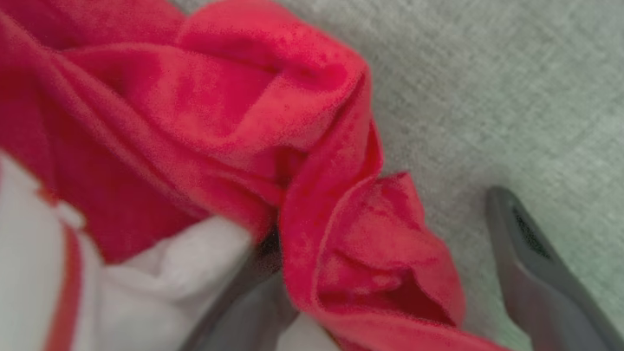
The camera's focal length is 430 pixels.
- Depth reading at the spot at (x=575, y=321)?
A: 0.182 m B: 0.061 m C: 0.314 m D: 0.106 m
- B
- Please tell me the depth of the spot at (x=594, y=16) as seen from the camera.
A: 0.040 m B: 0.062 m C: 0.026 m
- B
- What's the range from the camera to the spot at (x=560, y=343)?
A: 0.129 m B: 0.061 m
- B
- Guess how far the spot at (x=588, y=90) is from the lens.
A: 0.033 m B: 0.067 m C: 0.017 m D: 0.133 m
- B
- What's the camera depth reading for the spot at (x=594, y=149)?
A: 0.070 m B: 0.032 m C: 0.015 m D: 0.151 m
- A
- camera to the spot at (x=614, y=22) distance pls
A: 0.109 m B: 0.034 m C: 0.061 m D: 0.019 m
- C
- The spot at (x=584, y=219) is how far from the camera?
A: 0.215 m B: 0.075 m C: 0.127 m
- B
